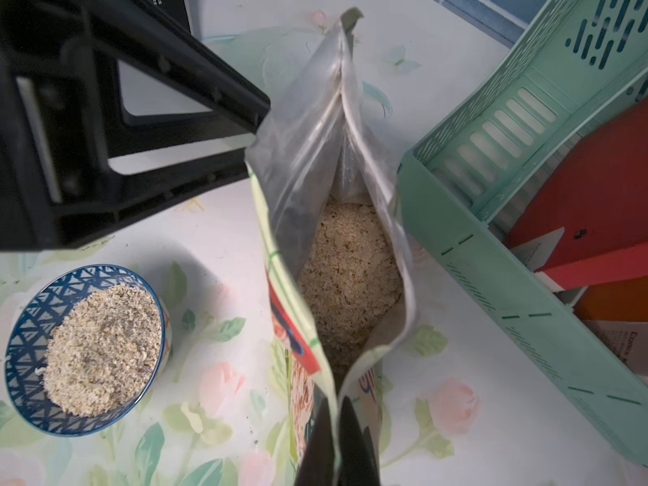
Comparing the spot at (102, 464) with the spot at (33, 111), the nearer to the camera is the spot at (33, 111).
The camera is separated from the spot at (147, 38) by three inches.
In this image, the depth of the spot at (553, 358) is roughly nine inches.
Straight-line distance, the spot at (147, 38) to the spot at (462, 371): thirteen inches.
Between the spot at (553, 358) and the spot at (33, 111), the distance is fourteen inches.
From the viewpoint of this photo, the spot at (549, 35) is twelve inches away.
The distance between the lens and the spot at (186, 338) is eleven inches.
